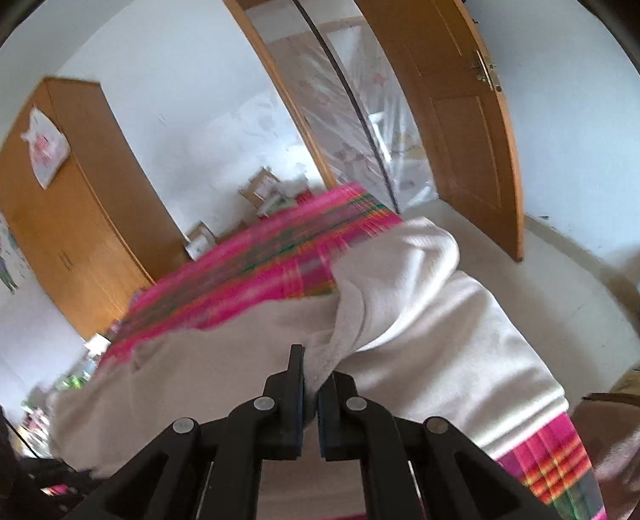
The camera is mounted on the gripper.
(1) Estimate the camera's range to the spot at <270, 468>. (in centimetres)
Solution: 13.2 cm.
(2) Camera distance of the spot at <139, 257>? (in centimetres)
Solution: 103.7 cm.
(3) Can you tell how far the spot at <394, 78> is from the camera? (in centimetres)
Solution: 154.4 cm.
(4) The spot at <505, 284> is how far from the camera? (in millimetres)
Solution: 985 mm.
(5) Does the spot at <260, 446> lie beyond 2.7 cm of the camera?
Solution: Yep.
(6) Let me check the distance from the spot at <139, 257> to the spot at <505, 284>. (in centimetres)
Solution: 173.1 cm.
